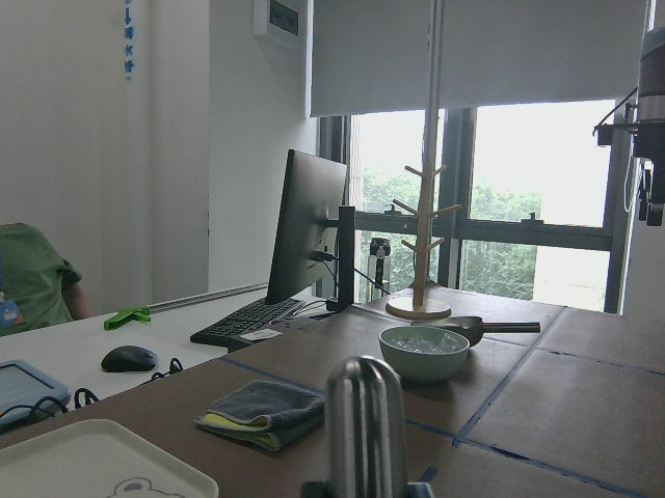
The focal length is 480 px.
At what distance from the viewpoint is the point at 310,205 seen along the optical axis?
3.692ft

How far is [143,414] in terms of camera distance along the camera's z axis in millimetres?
585

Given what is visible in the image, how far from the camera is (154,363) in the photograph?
3.278 ft

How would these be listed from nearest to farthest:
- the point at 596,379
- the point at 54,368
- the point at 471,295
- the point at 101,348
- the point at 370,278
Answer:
1. the point at 596,379
2. the point at 54,368
3. the point at 101,348
4. the point at 471,295
5. the point at 370,278

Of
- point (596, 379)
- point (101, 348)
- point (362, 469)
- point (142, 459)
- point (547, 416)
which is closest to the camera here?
point (362, 469)

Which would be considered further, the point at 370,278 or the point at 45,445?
the point at 370,278

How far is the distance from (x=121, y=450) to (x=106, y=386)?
444 mm

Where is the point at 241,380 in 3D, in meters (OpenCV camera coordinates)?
(-0.132, 0.186, 0.700)

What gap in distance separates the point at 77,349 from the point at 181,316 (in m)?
0.335

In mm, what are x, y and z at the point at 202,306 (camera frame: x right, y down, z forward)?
(-413, 173, 1525)

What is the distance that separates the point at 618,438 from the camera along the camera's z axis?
565 mm

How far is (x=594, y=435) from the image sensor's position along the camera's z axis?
0.572 meters

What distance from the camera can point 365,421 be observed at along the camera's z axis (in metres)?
0.133

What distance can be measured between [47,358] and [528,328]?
0.971 m

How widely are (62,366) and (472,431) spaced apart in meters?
0.826

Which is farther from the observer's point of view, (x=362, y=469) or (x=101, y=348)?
(x=101, y=348)

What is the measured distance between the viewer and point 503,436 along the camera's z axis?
22.09 inches

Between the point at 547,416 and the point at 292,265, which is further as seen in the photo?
the point at 292,265

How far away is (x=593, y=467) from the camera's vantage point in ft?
1.644

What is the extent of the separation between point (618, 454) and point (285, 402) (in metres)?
0.381

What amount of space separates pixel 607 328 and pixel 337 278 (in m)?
0.659

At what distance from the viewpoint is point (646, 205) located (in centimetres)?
83.8

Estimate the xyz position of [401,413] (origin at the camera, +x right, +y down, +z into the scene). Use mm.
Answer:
(20, 47, 141)
